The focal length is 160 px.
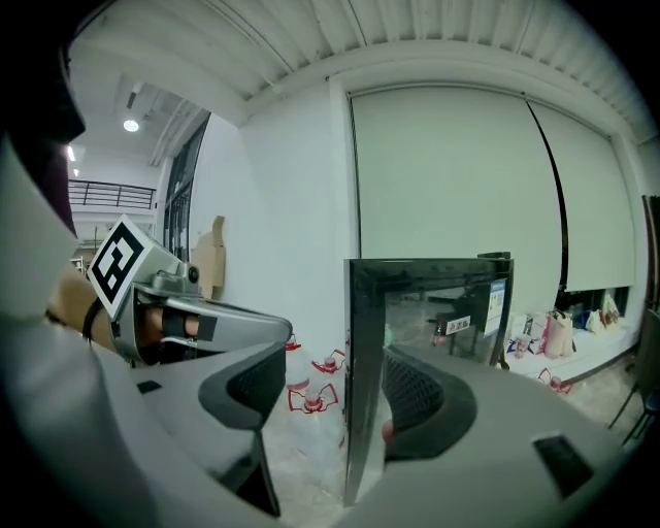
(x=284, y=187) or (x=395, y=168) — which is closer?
(x=395, y=168)

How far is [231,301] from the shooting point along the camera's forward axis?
1.381 m

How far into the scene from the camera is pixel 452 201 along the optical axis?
0.812 metres

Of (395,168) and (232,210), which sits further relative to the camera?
(232,210)

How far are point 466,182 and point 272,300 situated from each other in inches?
64.15

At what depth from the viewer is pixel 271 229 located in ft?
3.739

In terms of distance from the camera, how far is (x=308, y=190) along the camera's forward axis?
1.003 meters

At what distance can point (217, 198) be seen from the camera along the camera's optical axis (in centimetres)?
146.7

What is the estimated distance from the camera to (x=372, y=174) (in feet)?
3.235

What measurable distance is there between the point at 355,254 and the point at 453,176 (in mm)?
855

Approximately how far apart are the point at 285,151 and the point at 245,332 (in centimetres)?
144.3

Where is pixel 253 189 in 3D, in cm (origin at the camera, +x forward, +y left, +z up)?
(122.0, 71.8, 70.5)

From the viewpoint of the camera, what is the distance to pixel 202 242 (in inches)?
58.42

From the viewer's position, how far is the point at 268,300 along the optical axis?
1178 millimetres

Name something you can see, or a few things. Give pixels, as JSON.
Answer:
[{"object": "door", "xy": [358, 340]}]

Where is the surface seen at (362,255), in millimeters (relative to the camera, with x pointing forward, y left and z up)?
(1041, -197, 85)

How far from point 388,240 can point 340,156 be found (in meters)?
0.644

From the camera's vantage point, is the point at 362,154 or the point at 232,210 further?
the point at 232,210
